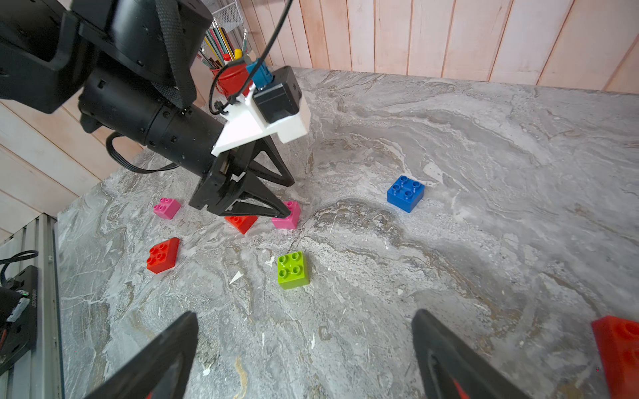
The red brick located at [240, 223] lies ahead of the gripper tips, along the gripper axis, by 22 cm.
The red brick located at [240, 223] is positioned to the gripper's left.
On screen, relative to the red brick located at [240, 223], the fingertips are lower.
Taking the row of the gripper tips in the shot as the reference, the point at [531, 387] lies below it.
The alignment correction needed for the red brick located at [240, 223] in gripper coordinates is 10 cm left and 9 cm down.
